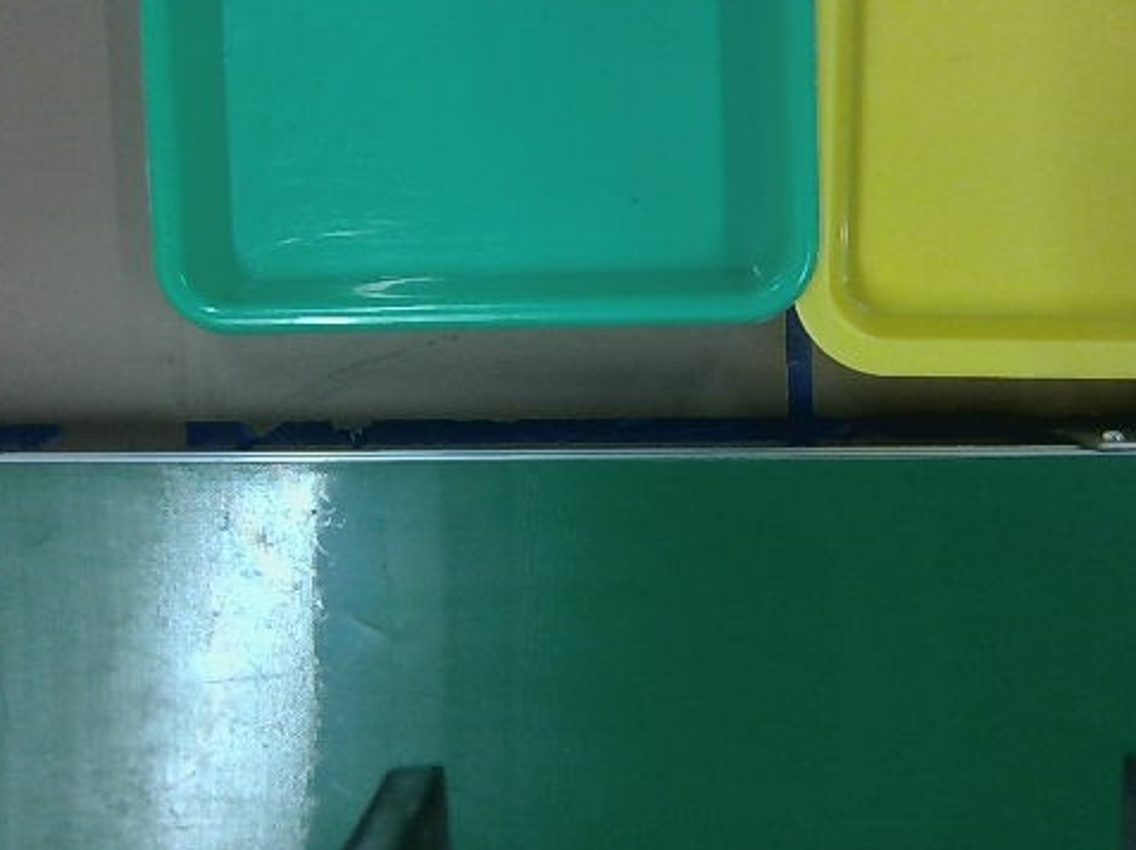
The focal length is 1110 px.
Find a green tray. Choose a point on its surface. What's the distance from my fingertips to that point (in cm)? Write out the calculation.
Where the fingertips would meet: pixel (776, 784), depth ≈ 16.0 cm
Green tray: pixel (482, 70), depth ≈ 42.9 cm
Ahead = object depth - fingertip depth = 42.9 - 16.0 = 26.9 cm
Right of the fingertips ≈ -9.4 cm
Down from the fingertips ≈ -18.0 cm
Total distance = sqrt(ahead^2 + right^2 + down^2) = sqrt(26.9^2 + (-9.4)^2 + (-18.0)^2) = 33.7 cm
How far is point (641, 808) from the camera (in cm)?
38.4
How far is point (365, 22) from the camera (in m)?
0.428
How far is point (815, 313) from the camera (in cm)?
41.2
